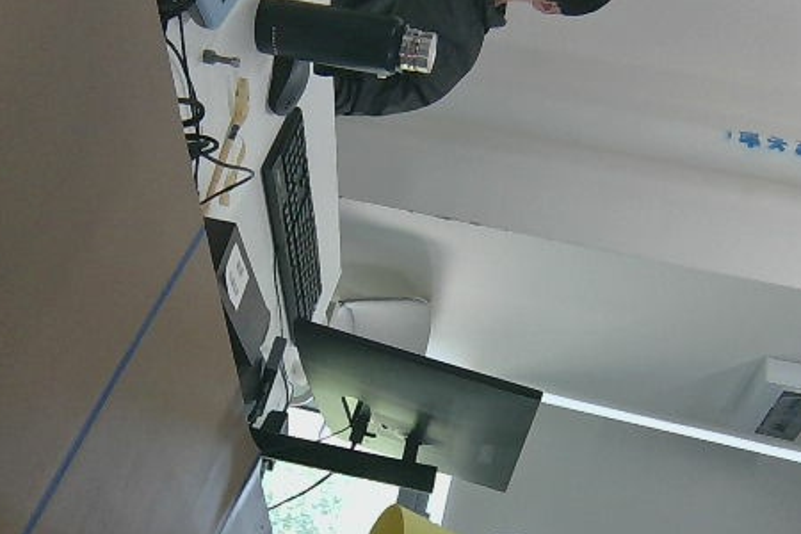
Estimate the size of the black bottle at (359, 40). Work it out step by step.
Physical span: about 22.9 cm
Endpoints: (255, 24), (435, 53)
Span in pixels = sqrt((435 - 255)^2 + (53 - 24)^2) = 182 px
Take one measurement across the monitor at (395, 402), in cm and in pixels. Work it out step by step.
Physical span: about 31.5 cm
Endpoints: (306, 375), (524, 442)
Span in pixels = sqrt((524 - 306)^2 + (442 - 375)^2) = 228 px
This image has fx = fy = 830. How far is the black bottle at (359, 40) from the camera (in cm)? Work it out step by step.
Depth = focal length * physical span / span in pixels = 830 * 22.9 / 182 = 104.4 cm
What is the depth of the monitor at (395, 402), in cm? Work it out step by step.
Depth = focal length * physical span / span in pixels = 830 * 31.5 / 228 = 114.7 cm
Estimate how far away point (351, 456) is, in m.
1.221
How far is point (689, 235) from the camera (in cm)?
231.1
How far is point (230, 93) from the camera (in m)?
1.011
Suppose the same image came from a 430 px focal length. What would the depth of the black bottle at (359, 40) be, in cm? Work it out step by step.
Depth = focal length * physical span / span in pixels = 430 * 22.9 / 182 = 54.1 cm
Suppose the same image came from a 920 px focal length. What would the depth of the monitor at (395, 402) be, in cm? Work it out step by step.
Depth = focal length * physical span / span in pixels = 920 * 31.5 / 228 = 127.1 cm
